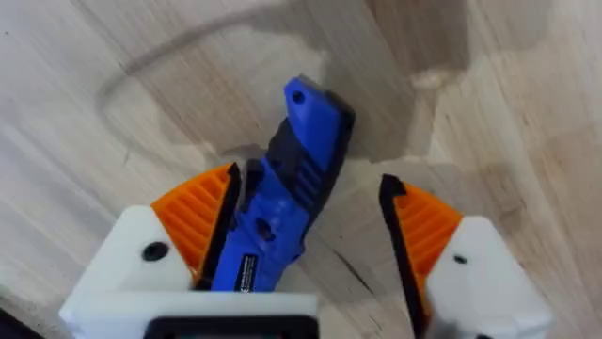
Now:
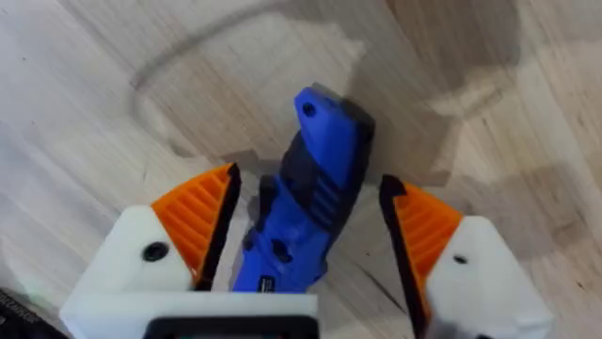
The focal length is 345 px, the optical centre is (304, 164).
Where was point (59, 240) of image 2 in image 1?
[29, 223]
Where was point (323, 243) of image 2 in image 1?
[304, 223]
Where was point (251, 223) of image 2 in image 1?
hidden
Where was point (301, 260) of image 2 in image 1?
[283, 239]
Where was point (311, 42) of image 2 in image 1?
[300, 37]
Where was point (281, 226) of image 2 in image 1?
[266, 206]
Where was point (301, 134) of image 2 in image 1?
[289, 120]
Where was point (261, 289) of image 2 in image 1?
[243, 268]
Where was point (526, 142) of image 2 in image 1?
[480, 136]
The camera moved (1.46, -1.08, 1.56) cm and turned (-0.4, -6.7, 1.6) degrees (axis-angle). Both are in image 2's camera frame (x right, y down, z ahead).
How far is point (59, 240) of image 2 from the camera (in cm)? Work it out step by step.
Same point in image 1: (29, 223)
Lens distortion: small
Corrected for the turn = (29, 223) rotated by (0.4, 6.7, -1.6) degrees = (91, 222)
Parallax in x = 91 - 59 = 32 px
Pixels from centre = 91 - 304 = -213 px
Depth = (focal length * move right - pixels from centre * move ahead) / parallax = (345 * 1.46 - (-213) * 1.56) / 32 = (503.7 - (-332.28)) / 32 = 835.98 / 32 = 26.1 cm
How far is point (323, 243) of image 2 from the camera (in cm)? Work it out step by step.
Same point in image 1: (304, 223)
Lens distortion: small
Corrected for the turn = (304, 223) rotated by (0.4, 6.7, -1.6) degrees = (346, 220)
Parallax in x = 346 - 323 = 23 px
Pixels from centre = 346 - 304 = 42 px
Depth = (focal length * move right - pixels from centre * move ahead) / parallax = (345 * 1.46 - 42 * 1.56) / 23 = (503.7 - 65.52) / 23 = 438.18 / 23 = 19.1 cm
